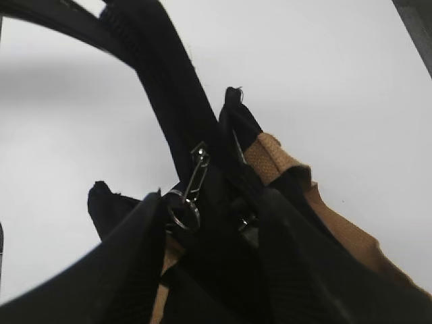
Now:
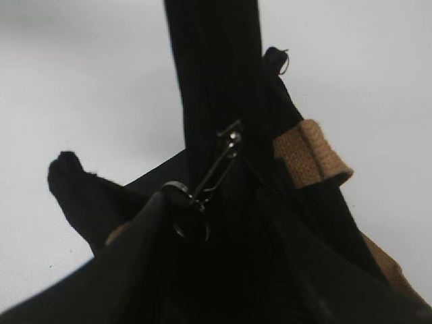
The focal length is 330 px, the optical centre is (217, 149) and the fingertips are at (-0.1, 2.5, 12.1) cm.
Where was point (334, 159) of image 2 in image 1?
[285, 158]
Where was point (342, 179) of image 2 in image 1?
[299, 173]
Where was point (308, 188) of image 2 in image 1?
[273, 183]
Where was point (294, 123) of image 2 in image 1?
[255, 137]
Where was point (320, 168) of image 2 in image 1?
[276, 166]
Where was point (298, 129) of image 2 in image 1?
[258, 141]
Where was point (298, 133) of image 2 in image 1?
[258, 144]
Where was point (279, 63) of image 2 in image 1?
[236, 97]
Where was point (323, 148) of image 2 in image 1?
[276, 151]
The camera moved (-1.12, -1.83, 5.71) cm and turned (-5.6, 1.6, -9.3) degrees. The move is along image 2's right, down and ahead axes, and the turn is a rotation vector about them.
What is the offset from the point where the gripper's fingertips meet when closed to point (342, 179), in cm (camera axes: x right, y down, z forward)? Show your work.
Match in image 1: (299, 173)
Lens distortion: small
Corrected for the turn = (299, 173) rotated by (5.6, -1.6, 9.3) degrees = (287, 153)
Disparity in x = 287 − 342 = -55 px
Pixels from centre = 287 − 217 = 70 px
Depth = (focal length × move right − pixels from centre × move ahead) ÷ disparity = (330 × (-1.12) − 70 × 5.71) ÷ (-55) = (-369.6 − 399.7) ÷ (-55) = -769.3 ÷ (-55) = 14.0 cm
Right of the camera = (x − centre x) × depth ÷ focal length = (342 − 217) × 14.0 ÷ 330 = 5.3 cm
Down from the camera = (y − centre y) × depth ÷ focal length = (179 − 149) × 14.0 ÷ 330 = 1.3 cm
From the fingertips = (right, down, depth) − fingertips = (5.3, 1.3, 14.0) − (-0.1, 2.5, 12.1) = (5.4, -1.2, 1.9) cm
Between the fingers? no
